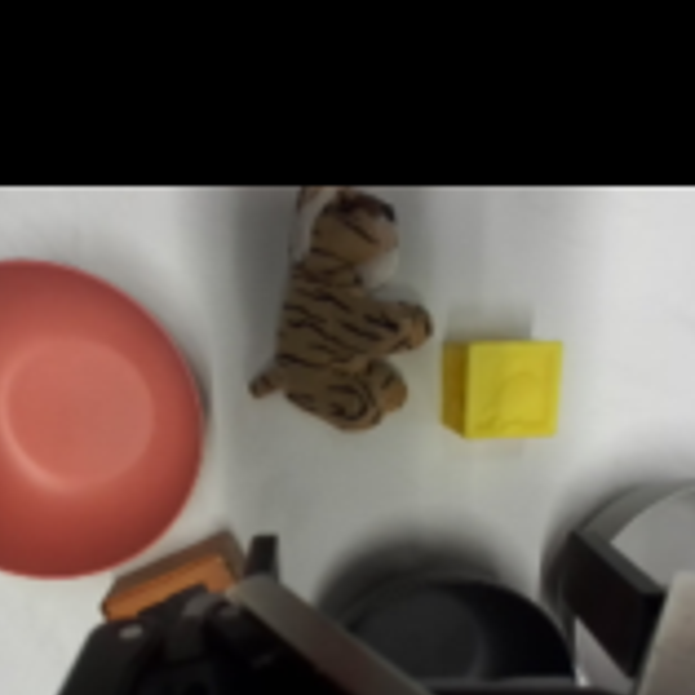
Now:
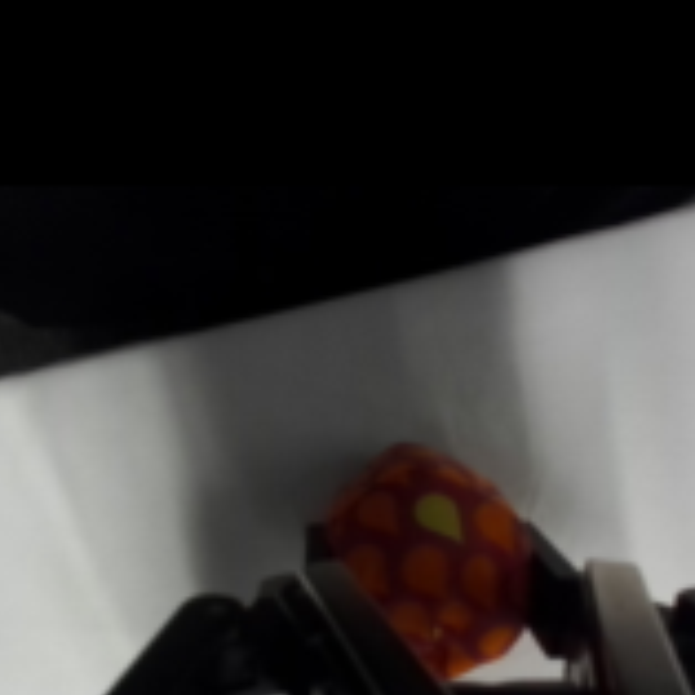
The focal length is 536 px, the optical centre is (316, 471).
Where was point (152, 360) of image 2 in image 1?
out of view
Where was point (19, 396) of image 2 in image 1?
out of view
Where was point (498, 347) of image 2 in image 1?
out of view
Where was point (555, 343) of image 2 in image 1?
out of view
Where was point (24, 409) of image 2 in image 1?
out of view
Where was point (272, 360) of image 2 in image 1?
out of view
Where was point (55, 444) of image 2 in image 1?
out of view
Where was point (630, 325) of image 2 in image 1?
out of view
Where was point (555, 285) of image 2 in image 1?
out of view
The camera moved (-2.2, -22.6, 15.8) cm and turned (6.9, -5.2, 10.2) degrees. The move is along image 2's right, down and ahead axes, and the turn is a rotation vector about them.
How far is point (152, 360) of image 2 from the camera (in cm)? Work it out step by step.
Match in image 1: out of view, so can't triangulate
Depth by eye ≈ 17.1 cm
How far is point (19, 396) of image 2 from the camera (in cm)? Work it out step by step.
Match in image 1: out of view, so can't triangulate
Depth by eye ≈ 17.1 cm
